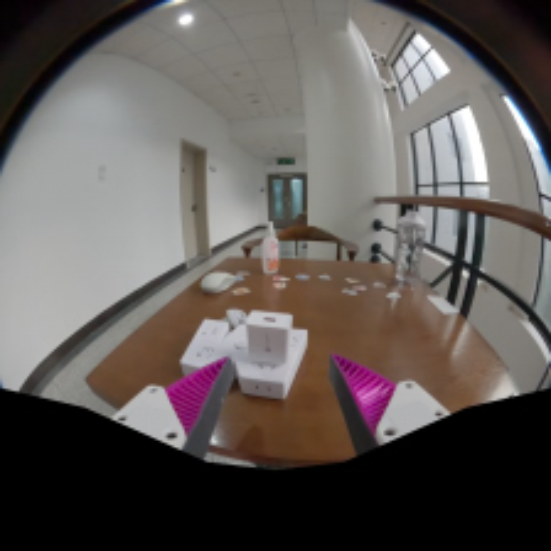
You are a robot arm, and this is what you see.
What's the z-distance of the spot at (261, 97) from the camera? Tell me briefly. Estimated at 309.2 cm.
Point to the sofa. I can't find the sofa in this picture.
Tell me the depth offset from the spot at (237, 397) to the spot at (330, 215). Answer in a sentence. It's 138.9 cm farther away.
